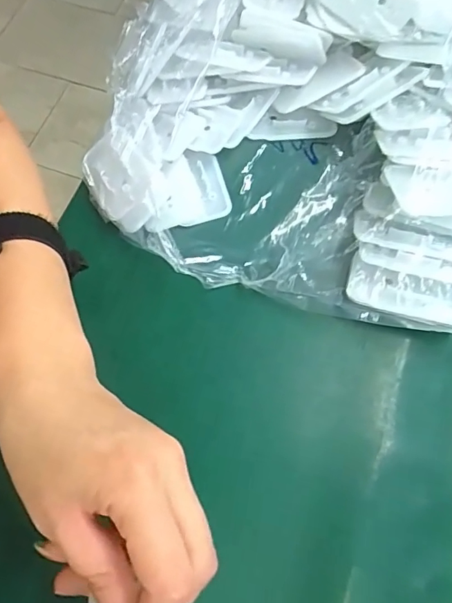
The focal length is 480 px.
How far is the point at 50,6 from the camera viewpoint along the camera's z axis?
1.342 meters

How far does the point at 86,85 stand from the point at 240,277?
3.769ft

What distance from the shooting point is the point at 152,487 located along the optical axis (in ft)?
0.588

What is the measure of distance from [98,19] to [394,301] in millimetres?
1347

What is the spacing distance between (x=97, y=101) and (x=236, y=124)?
3.467 feet

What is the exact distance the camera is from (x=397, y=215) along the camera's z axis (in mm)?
305

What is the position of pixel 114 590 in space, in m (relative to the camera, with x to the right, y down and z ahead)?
(-0.044, 0.112, 0.186)

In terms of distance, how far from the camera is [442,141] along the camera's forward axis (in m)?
0.308

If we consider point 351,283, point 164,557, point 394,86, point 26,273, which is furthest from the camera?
point 394,86

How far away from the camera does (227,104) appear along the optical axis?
35.7 cm

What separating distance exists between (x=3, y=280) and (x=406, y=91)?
28.6 centimetres

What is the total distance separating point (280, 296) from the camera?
310 millimetres

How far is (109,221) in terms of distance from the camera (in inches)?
13.01

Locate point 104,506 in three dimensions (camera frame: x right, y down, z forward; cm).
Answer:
(-4.7, 7.7, 17.8)

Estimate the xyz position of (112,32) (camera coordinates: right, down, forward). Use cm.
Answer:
(-30.9, -72.9, 122.9)

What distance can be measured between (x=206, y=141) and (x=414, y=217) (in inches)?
5.88

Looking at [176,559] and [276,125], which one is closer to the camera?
[176,559]

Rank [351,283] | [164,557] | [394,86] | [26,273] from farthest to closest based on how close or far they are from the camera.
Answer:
[394,86] → [351,283] → [26,273] → [164,557]

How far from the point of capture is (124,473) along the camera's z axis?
176 mm

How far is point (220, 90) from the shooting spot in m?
0.354

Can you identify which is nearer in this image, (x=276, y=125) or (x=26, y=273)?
(x=26, y=273)

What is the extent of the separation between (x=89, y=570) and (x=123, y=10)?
4.662 ft

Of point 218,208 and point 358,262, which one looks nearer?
point 358,262
